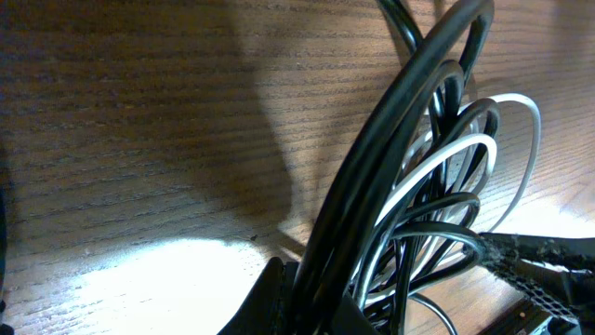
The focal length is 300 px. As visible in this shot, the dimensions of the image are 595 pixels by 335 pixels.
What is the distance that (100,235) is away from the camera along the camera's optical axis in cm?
7.3

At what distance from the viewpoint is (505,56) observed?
0.417 feet

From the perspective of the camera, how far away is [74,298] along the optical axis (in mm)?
77

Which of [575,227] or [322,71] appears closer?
[322,71]

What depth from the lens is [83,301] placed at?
0.08 meters

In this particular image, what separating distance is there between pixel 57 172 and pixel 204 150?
3.1cm

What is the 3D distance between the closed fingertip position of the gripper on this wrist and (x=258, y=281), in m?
0.02

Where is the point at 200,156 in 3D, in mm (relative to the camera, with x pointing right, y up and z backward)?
(-26, 3, -77)

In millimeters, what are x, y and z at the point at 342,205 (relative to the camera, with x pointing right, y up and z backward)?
(10, -9, -71)

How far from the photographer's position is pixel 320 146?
9.7 centimetres

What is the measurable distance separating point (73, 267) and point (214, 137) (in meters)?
0.05

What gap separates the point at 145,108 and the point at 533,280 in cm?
16.4

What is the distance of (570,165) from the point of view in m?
0.25

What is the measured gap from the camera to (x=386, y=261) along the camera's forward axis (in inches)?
4.90

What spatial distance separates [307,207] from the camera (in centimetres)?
10.7

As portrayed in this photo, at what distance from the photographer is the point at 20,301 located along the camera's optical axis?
0.232ft

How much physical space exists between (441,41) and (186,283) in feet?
0.32

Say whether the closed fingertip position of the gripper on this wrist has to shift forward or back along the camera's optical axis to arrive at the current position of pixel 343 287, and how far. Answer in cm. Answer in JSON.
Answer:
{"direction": "back", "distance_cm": 2.4}

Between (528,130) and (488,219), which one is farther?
(488,219)

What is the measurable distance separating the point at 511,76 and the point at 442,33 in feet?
0.30

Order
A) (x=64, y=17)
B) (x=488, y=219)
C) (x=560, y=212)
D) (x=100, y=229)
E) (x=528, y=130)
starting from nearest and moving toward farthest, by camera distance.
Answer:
1. (x=64, y=17)
2. (x=100, y=229)
3. (x=528, y=130)
4. (x=488, y=219)
5. (x=560, y=212)

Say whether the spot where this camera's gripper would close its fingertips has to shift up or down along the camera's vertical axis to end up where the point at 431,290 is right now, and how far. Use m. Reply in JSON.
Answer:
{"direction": "down", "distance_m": 0.053}

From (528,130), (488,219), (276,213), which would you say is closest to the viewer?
(276,213)

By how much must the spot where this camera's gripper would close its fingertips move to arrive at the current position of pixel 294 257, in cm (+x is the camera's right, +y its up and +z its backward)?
(-0.1, 0.0, -2.0)

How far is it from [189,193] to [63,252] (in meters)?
0.03

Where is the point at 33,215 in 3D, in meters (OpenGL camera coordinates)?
(-0.057, -0.010, -0.064)

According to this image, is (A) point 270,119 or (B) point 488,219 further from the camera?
(B) point 488,219
